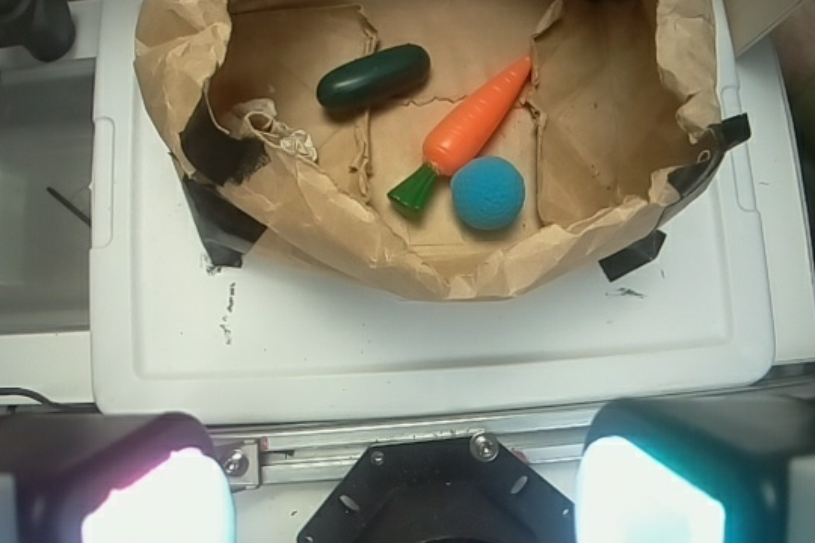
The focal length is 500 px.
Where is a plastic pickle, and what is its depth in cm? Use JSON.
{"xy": [372, 76], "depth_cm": 28.1}
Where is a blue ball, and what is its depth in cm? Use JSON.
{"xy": [488, 192], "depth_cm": 26.7}
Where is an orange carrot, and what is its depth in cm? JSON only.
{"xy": [476, 124], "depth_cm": 28.4}
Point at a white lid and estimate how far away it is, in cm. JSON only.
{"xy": [421, 341], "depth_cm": 29.3}
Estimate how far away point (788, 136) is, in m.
0.31
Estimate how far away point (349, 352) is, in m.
0.29
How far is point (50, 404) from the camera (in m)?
0.29
